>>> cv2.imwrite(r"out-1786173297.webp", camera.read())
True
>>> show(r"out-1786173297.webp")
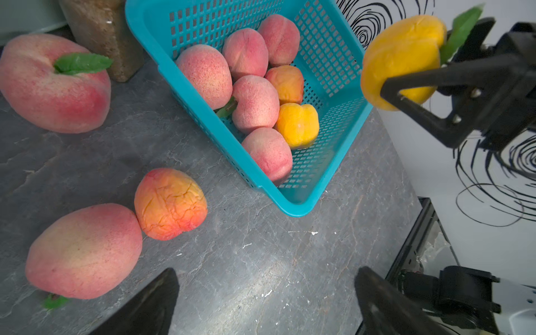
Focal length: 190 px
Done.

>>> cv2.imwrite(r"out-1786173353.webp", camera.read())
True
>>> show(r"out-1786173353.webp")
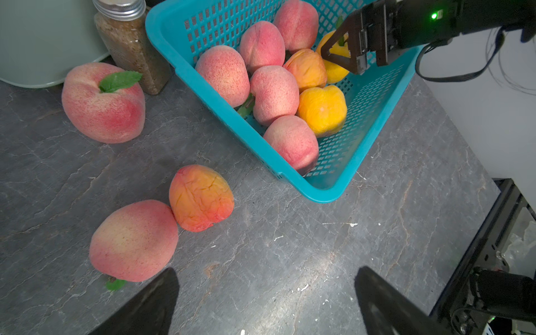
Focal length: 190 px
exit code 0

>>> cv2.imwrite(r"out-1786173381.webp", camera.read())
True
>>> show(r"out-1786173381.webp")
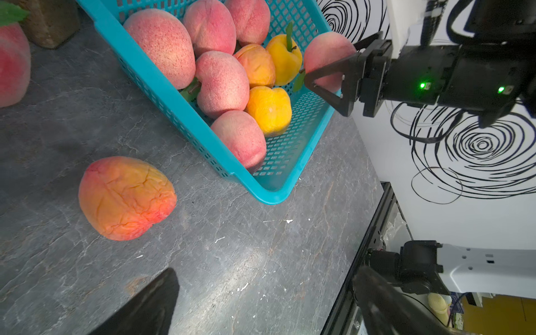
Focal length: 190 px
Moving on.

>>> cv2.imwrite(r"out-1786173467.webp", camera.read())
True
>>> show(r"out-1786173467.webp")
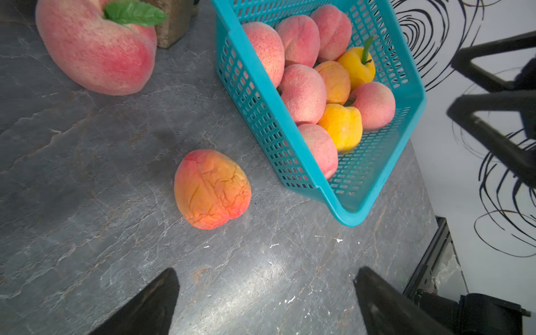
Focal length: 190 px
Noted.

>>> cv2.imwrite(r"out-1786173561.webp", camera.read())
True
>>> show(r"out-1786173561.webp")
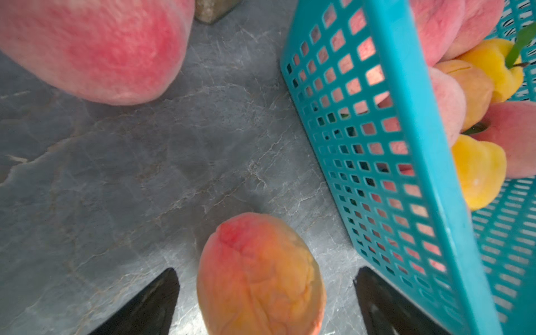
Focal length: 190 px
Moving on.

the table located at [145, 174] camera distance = 4.6 in
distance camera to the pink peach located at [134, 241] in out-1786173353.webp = 6.6 in
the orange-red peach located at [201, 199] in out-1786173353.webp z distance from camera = 7.7 in
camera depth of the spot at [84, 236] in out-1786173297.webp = 5.8 in
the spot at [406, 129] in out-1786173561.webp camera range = 2.4 in
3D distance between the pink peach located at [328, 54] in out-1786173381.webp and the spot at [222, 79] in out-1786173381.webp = 5.5 in
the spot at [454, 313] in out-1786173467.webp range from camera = 13.9 in
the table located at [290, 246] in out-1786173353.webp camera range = 10.8 in
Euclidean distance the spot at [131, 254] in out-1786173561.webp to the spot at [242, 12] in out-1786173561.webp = 7.0 in
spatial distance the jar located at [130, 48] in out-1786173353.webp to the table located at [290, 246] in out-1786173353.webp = 11.8 in
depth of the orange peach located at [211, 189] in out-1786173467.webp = 6.3 in
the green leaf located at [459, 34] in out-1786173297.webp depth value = 6.1 in
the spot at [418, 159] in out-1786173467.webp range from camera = 23.0 in
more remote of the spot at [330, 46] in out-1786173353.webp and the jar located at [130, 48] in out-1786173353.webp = the spot at [330, 46] in out-1786173353.webp
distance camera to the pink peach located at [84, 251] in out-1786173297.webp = 5.6 in
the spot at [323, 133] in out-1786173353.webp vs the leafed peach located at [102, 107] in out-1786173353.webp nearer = the leafed peach located at [102, 107] in out-1786173353.webp
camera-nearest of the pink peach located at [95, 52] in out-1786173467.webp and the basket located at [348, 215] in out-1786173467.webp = the pink peach
